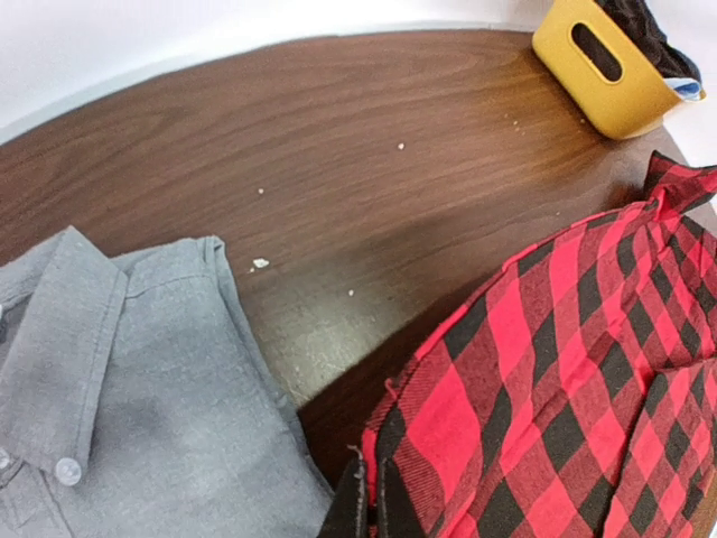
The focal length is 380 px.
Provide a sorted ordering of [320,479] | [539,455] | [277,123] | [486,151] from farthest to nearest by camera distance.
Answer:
[486,151], [277,123], [539,455], [320,479]

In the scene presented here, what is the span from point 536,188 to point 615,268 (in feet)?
0.331

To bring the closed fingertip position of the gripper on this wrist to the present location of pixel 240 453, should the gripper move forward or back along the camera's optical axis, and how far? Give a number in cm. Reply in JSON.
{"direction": "forward", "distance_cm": 5.7}

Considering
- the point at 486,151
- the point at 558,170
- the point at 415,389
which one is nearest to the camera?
the point at 415,389

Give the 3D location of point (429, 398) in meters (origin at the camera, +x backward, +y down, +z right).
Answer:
(-0.120, 0.039, 0.020)

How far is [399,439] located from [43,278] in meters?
0.168

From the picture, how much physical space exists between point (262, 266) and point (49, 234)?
13.9 centimetres

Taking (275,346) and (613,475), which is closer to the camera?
(275,346)

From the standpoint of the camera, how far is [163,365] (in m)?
0.150

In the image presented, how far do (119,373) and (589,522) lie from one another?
1.044 ft

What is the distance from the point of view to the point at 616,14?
1.132ft

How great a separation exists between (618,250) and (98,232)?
399 millimetres

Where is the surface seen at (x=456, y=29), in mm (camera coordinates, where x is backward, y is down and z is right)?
(-364, -291, 103)

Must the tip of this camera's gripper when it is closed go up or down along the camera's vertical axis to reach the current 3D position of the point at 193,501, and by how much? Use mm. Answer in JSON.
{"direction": "down", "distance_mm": 43}

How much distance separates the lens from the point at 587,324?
0.847ft

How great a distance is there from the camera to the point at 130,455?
12.9 centimetres

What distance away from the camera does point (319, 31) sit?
0.292 meters

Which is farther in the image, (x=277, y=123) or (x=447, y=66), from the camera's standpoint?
(x=447, y=66)

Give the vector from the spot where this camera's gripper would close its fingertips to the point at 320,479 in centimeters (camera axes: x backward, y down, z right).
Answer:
(-7.1, 4.3, -2.4)

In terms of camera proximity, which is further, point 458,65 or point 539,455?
point 458,65

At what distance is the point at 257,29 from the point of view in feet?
0.876

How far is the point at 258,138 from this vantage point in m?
0.235

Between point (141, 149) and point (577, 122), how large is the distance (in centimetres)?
44.5

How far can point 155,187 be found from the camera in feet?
0.663

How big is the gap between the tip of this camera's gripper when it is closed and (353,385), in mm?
110

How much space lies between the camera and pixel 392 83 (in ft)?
0.958

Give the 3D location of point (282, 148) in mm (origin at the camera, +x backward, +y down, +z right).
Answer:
(-237, -88, -57)
